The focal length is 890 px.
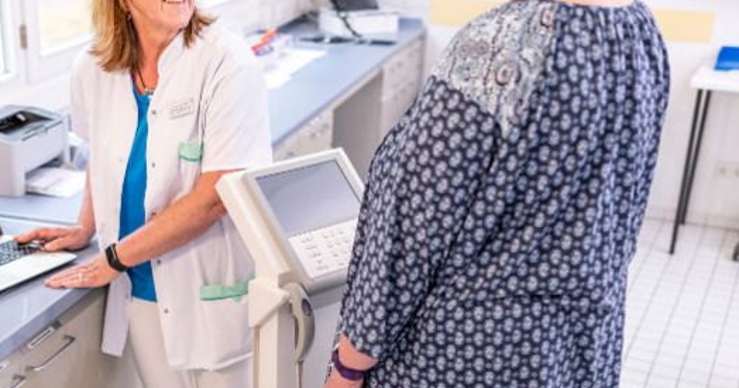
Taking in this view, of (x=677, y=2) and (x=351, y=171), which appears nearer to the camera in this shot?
(x=351, y=171)

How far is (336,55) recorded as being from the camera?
165 inches

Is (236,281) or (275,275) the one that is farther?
(236,281)

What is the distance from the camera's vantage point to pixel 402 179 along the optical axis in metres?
1.20

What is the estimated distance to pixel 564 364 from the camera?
1.39 meters

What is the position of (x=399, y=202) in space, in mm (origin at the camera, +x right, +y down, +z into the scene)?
(39, 11, 1215)

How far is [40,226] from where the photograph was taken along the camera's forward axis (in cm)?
210

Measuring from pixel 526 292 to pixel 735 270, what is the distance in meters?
3.30

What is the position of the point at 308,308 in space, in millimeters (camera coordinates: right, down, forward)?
(-110, 203, 1598)

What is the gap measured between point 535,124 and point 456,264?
0.73 ft

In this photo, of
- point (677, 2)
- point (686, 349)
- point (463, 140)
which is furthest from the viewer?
point (677, 2)

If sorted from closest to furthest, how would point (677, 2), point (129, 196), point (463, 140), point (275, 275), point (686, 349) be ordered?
point (463, 140)
point (275, 275)
point (129, 196)
point (686, 349)
point (677, 2)

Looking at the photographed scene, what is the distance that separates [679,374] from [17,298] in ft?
7.98

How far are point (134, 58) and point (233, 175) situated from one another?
0.46 metres

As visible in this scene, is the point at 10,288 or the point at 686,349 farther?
the point at 686,349

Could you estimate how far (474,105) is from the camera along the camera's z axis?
1152 millimetres

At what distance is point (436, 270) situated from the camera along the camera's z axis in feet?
4.12

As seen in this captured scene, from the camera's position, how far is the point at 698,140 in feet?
14.0

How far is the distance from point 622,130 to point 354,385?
55cm

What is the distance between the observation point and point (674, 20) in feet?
14.9

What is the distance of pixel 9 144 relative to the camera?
2.28m

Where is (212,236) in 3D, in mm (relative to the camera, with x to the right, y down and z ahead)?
(-337, 91, 1897)

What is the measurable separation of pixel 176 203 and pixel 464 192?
826mm
